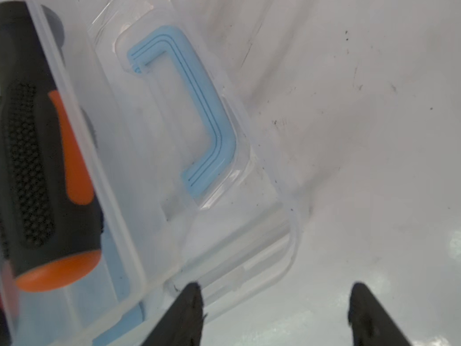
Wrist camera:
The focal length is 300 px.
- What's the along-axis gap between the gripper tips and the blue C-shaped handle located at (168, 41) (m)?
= 0.190
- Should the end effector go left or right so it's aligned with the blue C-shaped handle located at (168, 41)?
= left
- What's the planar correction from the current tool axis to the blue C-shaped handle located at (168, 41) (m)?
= left 0.084, then up 0.040
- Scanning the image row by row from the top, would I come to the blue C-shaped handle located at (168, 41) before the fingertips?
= yes
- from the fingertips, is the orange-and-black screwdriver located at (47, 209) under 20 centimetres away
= yes
